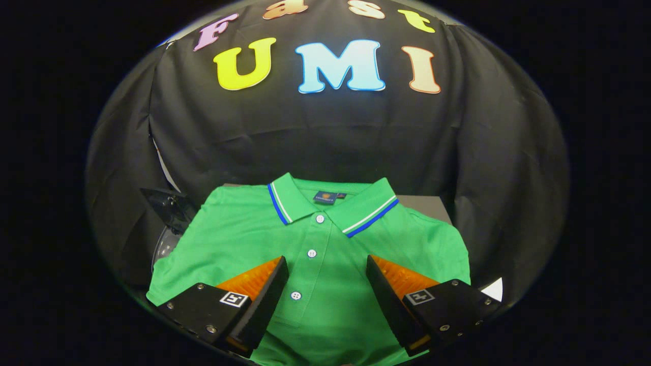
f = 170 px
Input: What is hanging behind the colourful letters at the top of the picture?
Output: It is a black cloth backdrop.
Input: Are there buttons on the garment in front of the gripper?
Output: Yes, there are buttons down the front of it.
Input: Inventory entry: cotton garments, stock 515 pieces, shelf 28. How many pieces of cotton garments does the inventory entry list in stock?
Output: The entry lists 515 pieces in stock.
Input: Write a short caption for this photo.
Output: A two-fingered gripper reaches toward a green polo shirt beneath colourful letters on a black backdrop.
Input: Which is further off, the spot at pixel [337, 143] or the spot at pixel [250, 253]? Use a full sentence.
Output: Of the spot at pixel [337, 143] and the spot at pixel [250, 253], the more distant from the viewpoint is the spot at pixel [337, 143].
